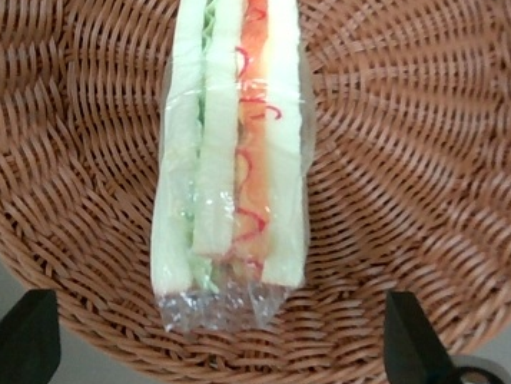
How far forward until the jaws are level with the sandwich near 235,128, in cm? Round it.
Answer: approx. 4 cm
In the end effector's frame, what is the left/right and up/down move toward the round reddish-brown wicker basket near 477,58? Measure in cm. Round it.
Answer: right by 11 cm, up by 6 cm
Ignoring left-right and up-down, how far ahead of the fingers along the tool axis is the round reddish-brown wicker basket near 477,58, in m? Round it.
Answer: approx. 0.12 m
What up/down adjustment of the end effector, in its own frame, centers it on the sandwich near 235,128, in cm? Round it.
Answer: up by 4 cm
